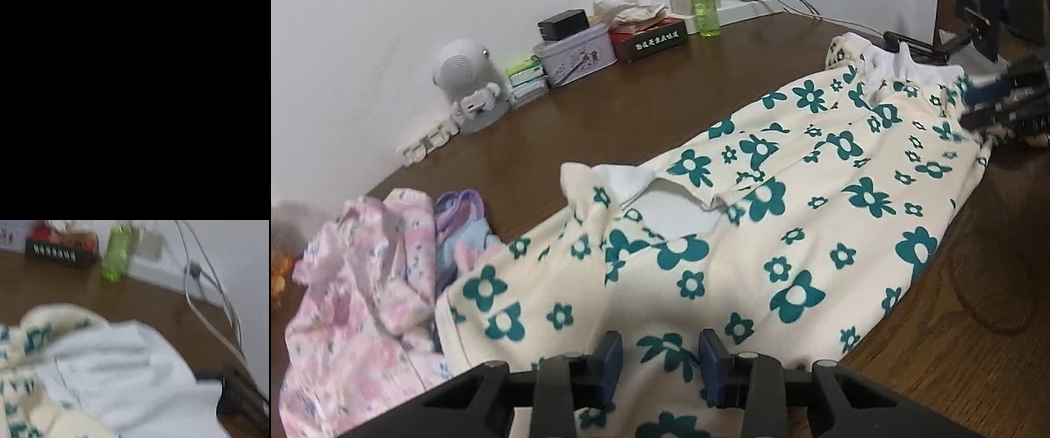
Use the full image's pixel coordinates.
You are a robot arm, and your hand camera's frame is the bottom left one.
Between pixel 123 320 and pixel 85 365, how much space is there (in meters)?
0.15

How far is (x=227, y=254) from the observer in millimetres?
517

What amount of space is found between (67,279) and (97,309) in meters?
0.09

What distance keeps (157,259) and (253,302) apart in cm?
19.2

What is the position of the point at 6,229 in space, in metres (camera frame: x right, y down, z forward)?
(-0.200, -0.175, 0.470)

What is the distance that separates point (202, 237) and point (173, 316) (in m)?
0.18

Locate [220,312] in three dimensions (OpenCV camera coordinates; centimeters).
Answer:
(14.1, -3.0, 49.4)

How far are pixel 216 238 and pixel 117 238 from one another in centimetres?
17.8

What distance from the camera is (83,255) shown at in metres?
0.47

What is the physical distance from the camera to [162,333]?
37.0cm

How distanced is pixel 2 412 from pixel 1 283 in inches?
10.65

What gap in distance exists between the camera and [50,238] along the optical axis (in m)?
0.46

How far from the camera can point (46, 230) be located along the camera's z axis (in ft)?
1.55

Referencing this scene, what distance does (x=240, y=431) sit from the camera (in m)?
0.26

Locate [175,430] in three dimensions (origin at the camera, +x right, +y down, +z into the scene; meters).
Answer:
(0.033, 0.075, 0.225)

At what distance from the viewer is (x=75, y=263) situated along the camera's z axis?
1.549 feet

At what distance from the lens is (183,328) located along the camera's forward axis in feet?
1.30

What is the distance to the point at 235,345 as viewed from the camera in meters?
0.41
